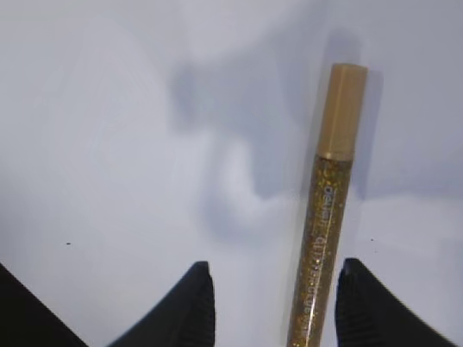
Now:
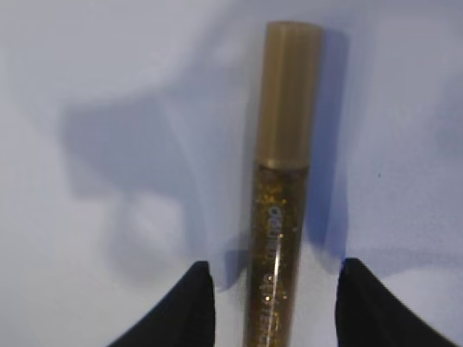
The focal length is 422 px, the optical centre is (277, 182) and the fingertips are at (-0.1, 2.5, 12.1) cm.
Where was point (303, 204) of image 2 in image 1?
[347, 187]
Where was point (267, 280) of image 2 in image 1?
[318, 243]
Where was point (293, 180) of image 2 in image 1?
[342, 169]
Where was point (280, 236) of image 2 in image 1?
[331, 208]
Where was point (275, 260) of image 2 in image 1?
[325, 226]
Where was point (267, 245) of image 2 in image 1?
[320, 215]
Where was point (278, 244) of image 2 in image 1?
[329, 214]
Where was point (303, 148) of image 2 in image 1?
[350, 147]
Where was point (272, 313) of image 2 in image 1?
[319, 269]
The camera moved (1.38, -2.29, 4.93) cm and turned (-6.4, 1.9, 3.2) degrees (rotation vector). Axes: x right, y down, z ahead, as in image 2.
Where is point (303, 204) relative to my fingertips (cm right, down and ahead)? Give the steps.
In image 1: (347, 187)
Lens distortion: small
With the camera's turn undone = (347, 187) rotated by (6.4, -1.9, -3.2) degrees = (332, 136)
Shift in y = 136 - 204 = -68 px
Pixels from centre = 136 - 182 = -46 px
Depth = (focal length * move down - pixels from centre * move ahead) / shift = (422 * (-2.29) - (-46) * 4.93) / (-68) = (-966.38 - (-226.78)) / (-68) = -739.6 / (-68) = 10.9 cm
Right of the camera = (x - centre x) * depth / focal length = (303 - 277) * 10.9 / 422 = 0.7 cm
Down from the camera = (y - centre y) * depth / focal length = (204 - 182) * 10.9 / 422 = 0.6 cm
From the fingertips = (right, down, depth) - fingertips = (0.7, 0.6, 10.9) - (-0.1, 2.5, 12.1) = (0.8, -1.9, -1.2) cm
Between the fingers? no
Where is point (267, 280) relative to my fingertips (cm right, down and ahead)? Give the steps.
In image 1: (318, 243)
Lens distortion: small
With the camera's turn undone = (318, 243) rotated by (6.4, -1.9, -3.2) degrees = (306, 193)
Shift in y = 193 - 280 = -87 px
Pixels from centre = 193 - 182 = 11 px
Depth = (focal length * move down - pixels from centre * move ahead) / shift = (422 * (-2.29) - 11 * 4.93) / (-87) = (-966.38 - 54.23) / (-87) = -1020.61 / (-87) = 11.7 cm
Right of the camera = (x - centre x) * depth / focal length = (267 - 277) * 11.7 / 422 = -0.3 cm
Down from the camera = (y - centre y) * depth / focal length = (280 - 182) * 11.7 / 422 = 2.7 cm
From the fingertips = (right, down, depth) - fingertips = (-0.3, 2.7, 11.7) - (-0.1, 2.5, 12.1) = (-0.2, 0.2, -0.4) cm
Between the fingers? yes
